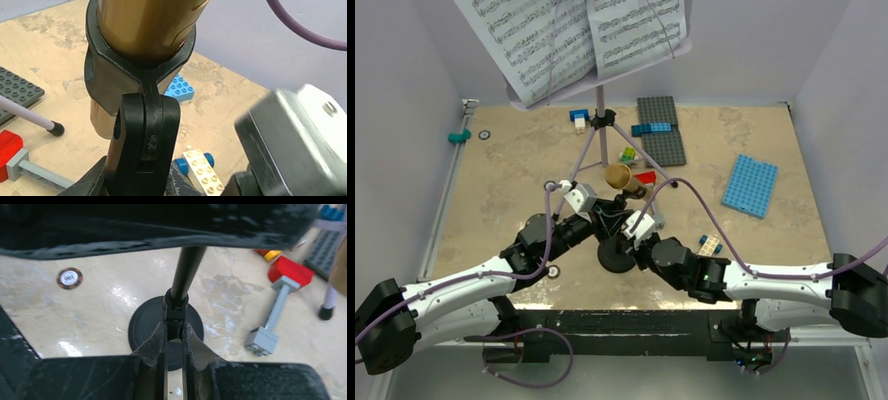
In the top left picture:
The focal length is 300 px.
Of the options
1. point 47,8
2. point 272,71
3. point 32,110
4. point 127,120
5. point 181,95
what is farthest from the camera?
point 47,8

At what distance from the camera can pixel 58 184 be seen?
0.359 metres

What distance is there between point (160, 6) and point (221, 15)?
0.658 m

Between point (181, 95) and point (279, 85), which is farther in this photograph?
point (279, 85)

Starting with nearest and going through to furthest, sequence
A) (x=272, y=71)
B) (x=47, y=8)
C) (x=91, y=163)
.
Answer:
(x=91, y=163) < (x=272, y=71) < (x=47, y=8)

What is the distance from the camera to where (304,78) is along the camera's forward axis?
68.6 cm

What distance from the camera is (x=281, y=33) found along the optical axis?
0.668 m

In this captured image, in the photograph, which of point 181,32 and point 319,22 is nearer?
point 181,32

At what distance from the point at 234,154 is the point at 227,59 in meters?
0.305

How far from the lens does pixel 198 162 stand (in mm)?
439

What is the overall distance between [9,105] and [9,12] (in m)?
0.448

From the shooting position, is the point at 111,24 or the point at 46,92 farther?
the point at 46,92

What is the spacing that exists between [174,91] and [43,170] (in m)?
0.289

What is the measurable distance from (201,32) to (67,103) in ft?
1.286

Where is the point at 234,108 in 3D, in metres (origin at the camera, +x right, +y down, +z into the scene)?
(0.123, 0.023, 0.617)

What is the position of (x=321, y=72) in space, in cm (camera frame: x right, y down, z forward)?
(31.6, -5.3, 66.5)

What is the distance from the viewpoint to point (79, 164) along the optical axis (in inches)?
16.40

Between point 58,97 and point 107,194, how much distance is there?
439 mm

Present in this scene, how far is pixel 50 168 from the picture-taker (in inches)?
15.70

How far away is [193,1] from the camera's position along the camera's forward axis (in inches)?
3.42

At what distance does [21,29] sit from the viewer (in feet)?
2.121

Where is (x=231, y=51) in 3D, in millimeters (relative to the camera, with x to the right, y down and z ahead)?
(139, -110, 739)

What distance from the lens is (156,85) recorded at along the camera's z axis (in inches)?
4.08
